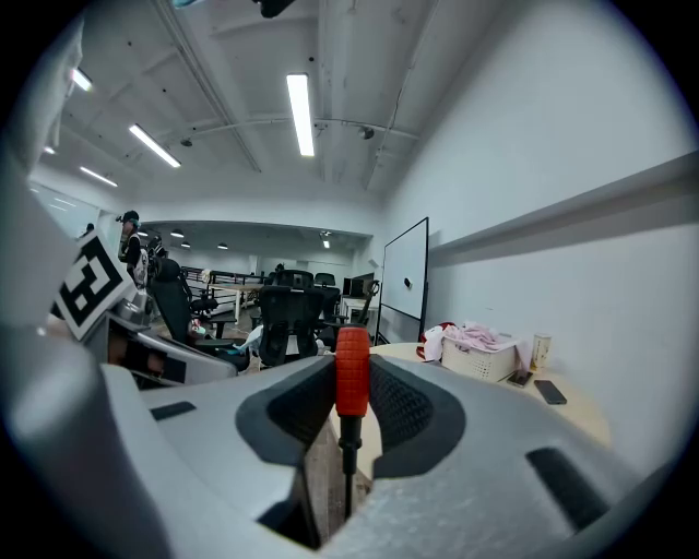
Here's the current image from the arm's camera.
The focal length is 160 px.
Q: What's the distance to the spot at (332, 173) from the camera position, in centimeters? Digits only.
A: 301.0
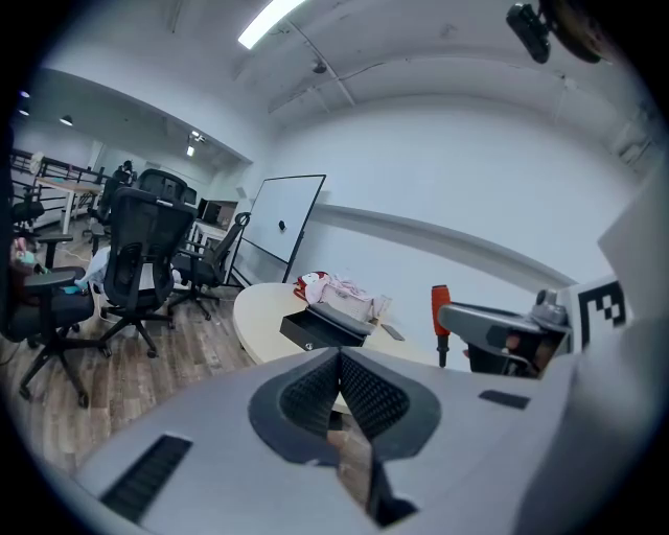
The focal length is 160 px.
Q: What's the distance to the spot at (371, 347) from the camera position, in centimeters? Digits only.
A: 59.0
